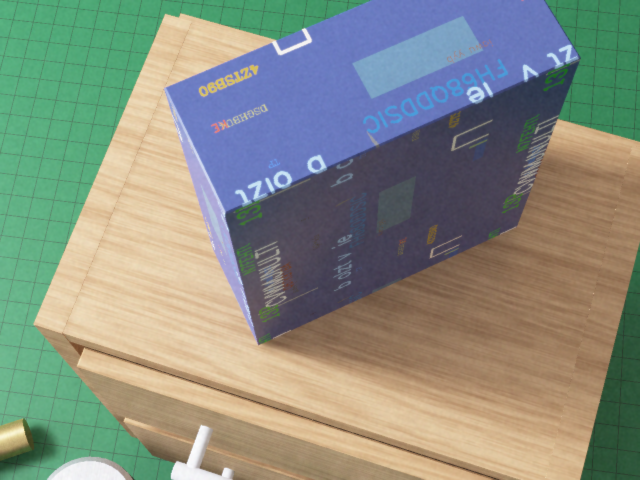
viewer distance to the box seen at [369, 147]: 479 mm
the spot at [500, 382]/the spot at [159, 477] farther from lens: the spot at [159, 477]
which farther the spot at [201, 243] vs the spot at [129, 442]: the spot at [129, 442]
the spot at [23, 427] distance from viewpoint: 942 mm
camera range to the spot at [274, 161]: 478 mm
